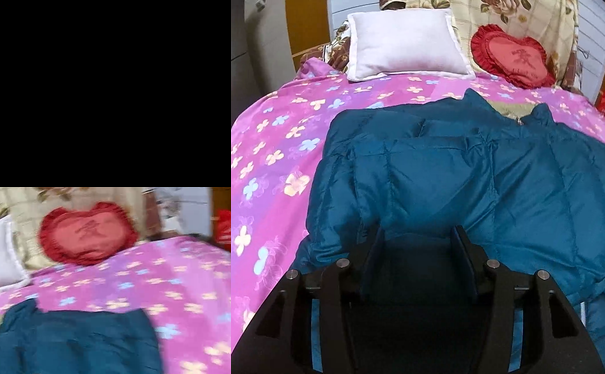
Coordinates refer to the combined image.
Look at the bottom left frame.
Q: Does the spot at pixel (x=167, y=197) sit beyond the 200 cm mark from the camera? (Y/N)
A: N.
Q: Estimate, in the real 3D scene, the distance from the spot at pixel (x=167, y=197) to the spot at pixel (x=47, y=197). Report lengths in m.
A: Around 0.640 m, point to point.
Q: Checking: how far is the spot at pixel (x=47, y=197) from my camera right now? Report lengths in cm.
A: 83.4 cm from the camera.
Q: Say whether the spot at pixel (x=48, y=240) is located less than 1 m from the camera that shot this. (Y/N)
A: Y.
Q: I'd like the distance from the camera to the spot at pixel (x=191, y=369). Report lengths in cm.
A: Looks like 23.3 cm.
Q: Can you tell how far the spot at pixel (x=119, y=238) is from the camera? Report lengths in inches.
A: Around 34.0 in.
